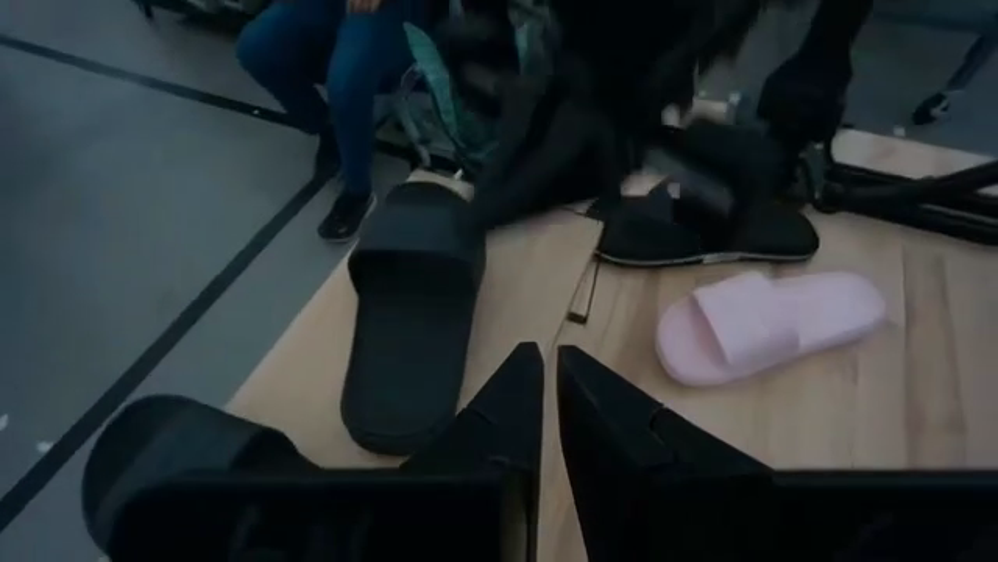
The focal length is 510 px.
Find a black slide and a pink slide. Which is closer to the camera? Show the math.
Black slide: pixel (417, 258), depth: about 36.2 cm
Pink slide: pixel (753, 320), depth: about 49.3 cm
Comparison: 36.2 < 49.3
Closer: black slide
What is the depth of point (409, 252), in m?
0.360
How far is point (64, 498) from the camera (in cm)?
125.0
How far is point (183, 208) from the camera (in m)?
1.870
